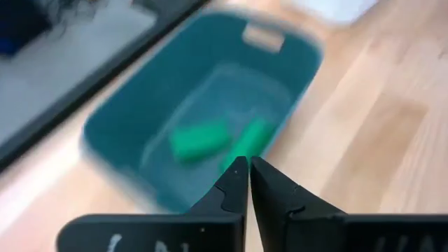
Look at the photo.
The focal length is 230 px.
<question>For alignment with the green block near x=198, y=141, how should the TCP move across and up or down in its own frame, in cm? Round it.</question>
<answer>left 4cm, then down 4cm</answer>
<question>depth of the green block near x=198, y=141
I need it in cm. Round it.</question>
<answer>about 24cm</answer>
